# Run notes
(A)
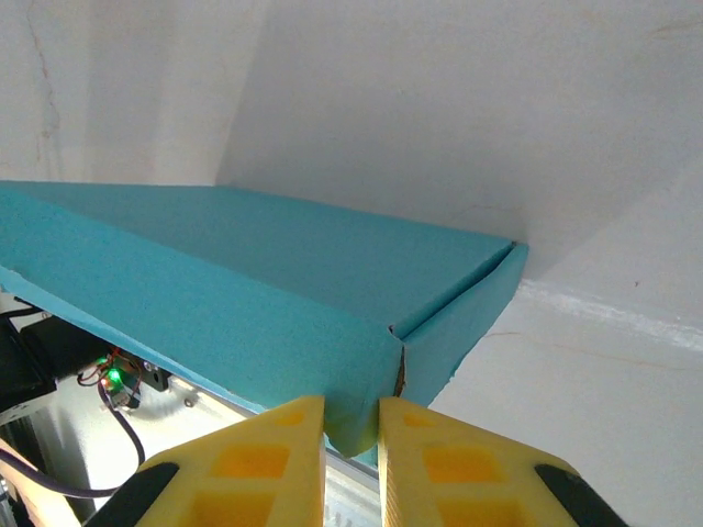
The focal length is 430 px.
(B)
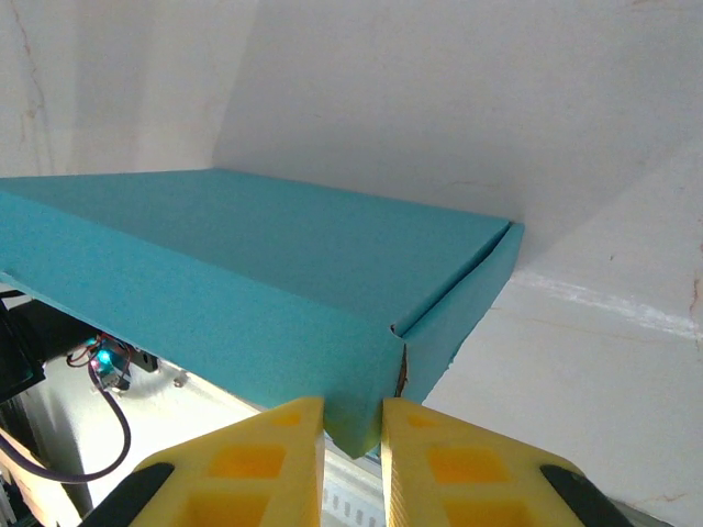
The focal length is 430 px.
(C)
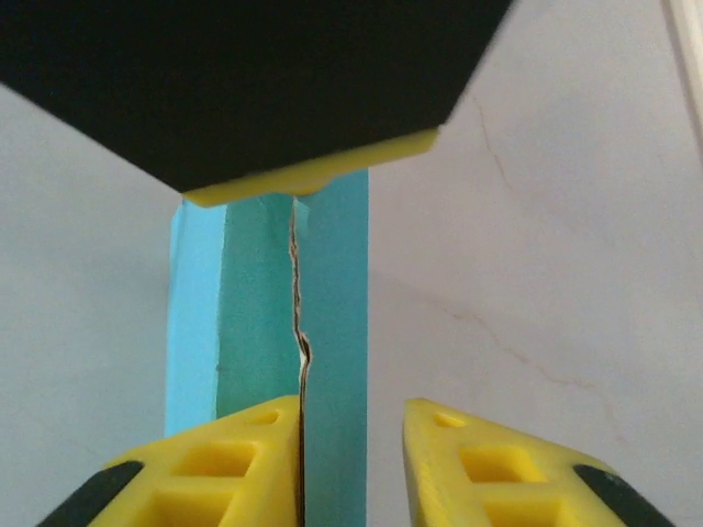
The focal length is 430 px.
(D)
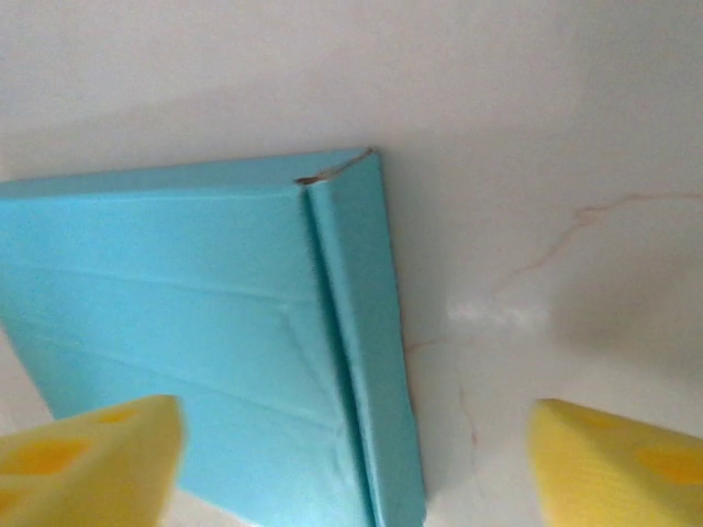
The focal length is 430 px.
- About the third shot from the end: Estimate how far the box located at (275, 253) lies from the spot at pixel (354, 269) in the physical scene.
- My estimate is 25 millimeters.
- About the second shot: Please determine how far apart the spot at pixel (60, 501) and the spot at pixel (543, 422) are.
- Estimated: 874 millimeters.
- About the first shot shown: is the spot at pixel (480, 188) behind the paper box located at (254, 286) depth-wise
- yes
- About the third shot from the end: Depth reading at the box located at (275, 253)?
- Somewhere near 127 millimeters.
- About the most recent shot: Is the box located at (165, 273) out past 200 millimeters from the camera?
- no
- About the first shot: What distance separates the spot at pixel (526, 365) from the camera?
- It's 212 millimeters away.
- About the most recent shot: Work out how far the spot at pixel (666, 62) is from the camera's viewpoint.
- It's about 75 millimeters away.
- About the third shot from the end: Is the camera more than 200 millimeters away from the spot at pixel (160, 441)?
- yes
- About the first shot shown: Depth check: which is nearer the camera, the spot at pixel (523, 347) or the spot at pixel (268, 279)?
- The spot at pixel (268, 279), by the look of it.
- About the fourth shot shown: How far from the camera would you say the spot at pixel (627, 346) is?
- Maybe 97 millimeters.
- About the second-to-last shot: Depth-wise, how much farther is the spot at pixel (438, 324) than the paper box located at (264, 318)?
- The gap is 175 millimeters.
